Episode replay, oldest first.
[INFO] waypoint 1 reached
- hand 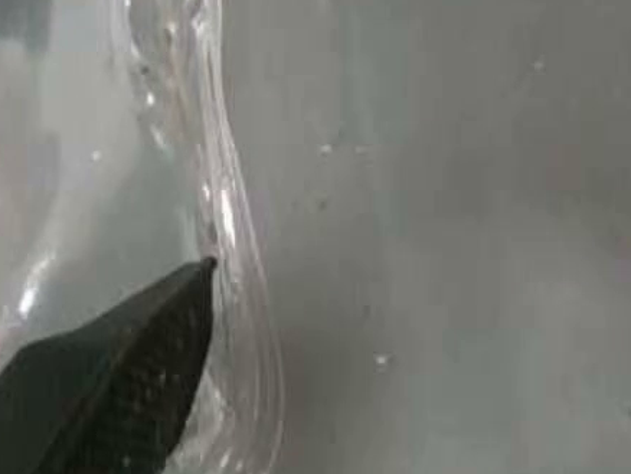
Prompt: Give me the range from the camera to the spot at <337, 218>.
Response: From where the picture was taken, the spot at <337, 218> is about 14.7 cm away.

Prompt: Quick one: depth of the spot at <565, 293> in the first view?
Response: The spot at <565, 293> in the first view has a depth from the camera of 13.1 cm.

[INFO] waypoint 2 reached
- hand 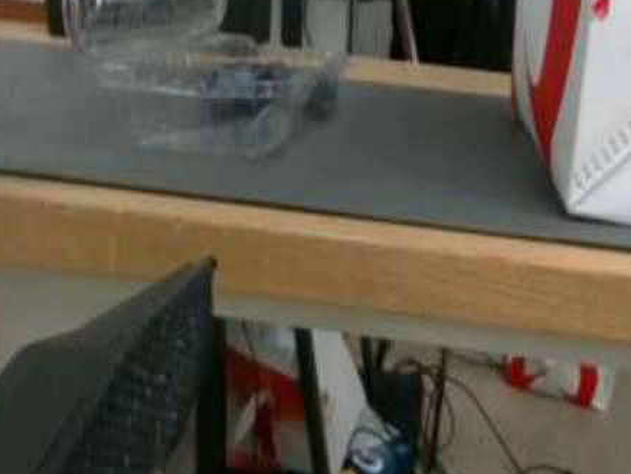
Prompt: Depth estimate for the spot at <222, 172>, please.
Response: The spot at <222, 172> appears at a camera distance of 34.7 cm.

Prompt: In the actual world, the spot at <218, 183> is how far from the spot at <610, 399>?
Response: The 3D distance between the spot at <218, 183> and the spot at <610, 399> comes to 193.8 cm.

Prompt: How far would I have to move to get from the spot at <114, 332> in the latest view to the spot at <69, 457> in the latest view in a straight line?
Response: The spot at <69, 457> in the latest view lies at a distance from the spot at <114, 332> in the latest view of about 2.0 cm.

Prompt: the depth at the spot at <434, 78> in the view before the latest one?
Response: The estimated depth of the spot at <434, 78> in the view before the latest one from the camera is 14.9 cm.

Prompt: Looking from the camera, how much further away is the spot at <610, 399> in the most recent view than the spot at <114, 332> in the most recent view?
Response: Depth-wise, the spot at <610, 399> in the most recent view exceeds the spot at <114, 332> in the most recent view by 188.8 cm.

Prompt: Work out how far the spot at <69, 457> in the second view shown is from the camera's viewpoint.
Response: From where the picture was taken, the spot at <69, 457> in the second view shown is about 8.1 cm away.

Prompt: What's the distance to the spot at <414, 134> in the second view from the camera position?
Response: Along the camera's viewing axis, the spot at <414, 134> in the second view is 47.1 cm out.

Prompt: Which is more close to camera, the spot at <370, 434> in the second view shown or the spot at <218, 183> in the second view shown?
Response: For the spot at <370, 434> in the second view shown versus the spot at <218, 183> in the second view shown, closer to the camera is the spot at <218, 183> in the second view shown.

